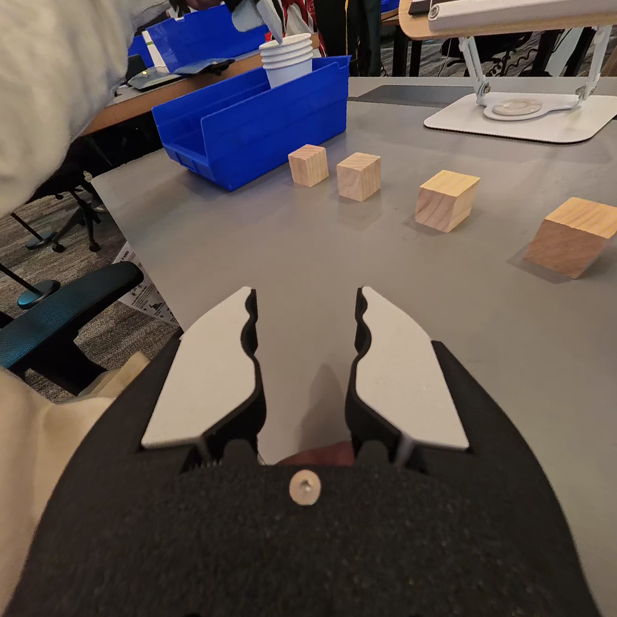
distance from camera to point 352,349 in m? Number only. 0.198
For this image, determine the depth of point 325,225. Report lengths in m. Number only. 0.309
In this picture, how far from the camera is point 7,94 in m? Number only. 0.254
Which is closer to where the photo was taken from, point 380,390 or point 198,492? point 198,492
